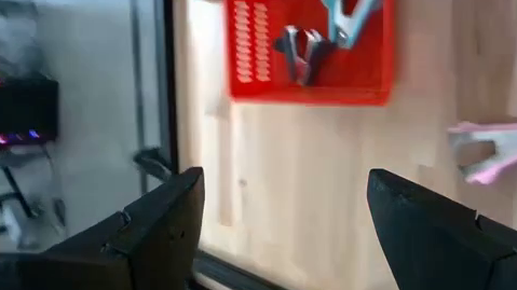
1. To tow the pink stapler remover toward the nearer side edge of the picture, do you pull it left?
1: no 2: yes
1
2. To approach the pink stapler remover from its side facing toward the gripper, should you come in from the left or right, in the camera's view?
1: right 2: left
2
